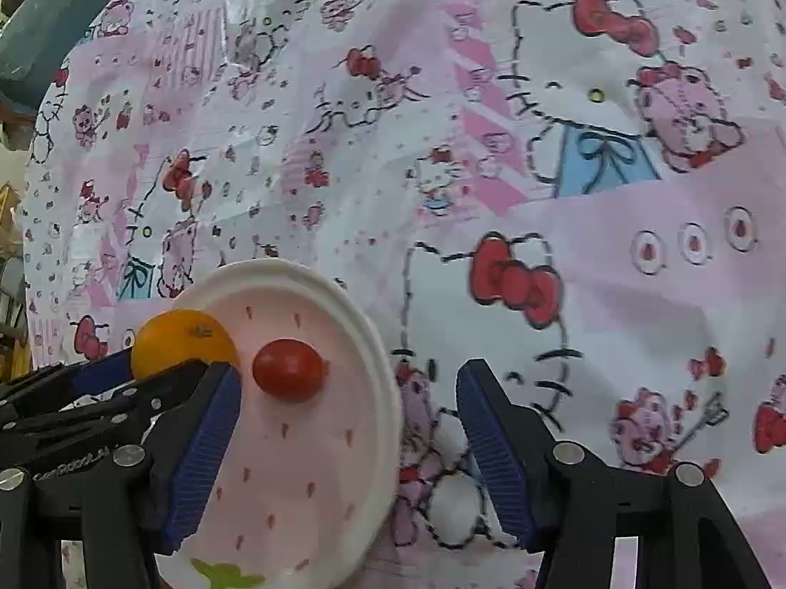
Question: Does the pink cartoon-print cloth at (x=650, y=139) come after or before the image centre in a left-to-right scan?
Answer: After.

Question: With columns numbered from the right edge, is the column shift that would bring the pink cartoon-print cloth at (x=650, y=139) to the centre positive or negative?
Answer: Positive.

